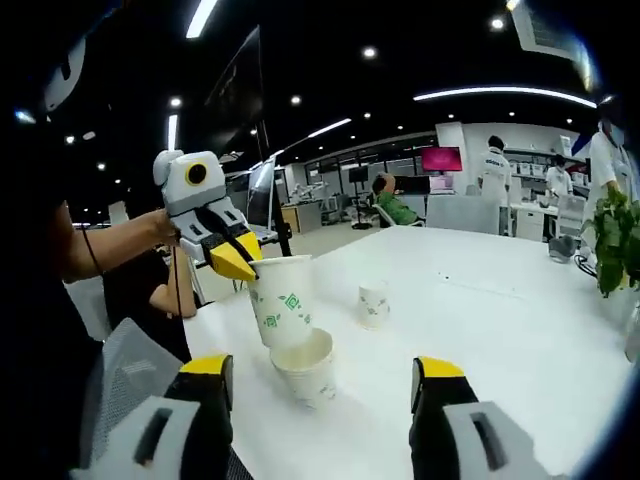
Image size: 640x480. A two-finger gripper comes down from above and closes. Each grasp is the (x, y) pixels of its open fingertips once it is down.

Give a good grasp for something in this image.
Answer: [[353, 299], [393, 297]]

